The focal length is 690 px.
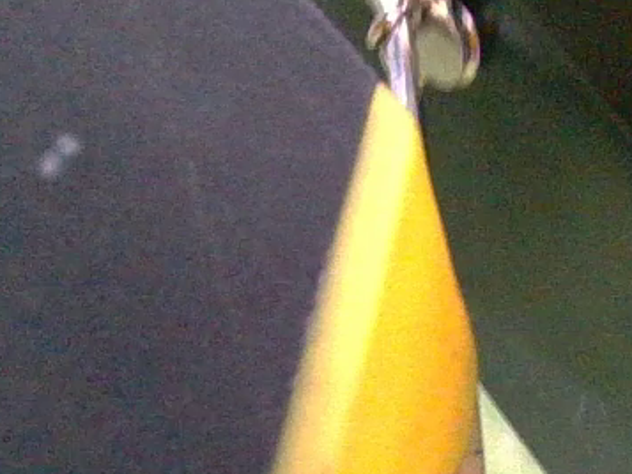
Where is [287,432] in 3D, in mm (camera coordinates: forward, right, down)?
(41, -2, 12)

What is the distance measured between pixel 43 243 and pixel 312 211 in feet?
0.055

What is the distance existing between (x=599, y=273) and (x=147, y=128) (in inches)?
2.91

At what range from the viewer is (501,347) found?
0.412 feet

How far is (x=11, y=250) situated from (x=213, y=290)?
1.1 cm

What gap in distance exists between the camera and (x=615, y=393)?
0.336 feet

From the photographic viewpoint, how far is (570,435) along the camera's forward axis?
0.388 feet

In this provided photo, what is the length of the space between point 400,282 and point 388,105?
0.014m

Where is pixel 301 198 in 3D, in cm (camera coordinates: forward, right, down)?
(4.6, -0.1, -0.2)

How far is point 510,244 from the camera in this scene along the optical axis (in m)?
0.109

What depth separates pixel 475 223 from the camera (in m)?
0.115

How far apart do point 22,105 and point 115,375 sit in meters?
0.015

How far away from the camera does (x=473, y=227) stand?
0.115 meters

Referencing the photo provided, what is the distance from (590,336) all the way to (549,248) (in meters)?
0.015

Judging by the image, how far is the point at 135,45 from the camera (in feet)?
0.139

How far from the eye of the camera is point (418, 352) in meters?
0.056

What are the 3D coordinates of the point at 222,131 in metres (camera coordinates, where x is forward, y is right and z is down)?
(0.044, -0.006, -0.006)

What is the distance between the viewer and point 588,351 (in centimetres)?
10.4
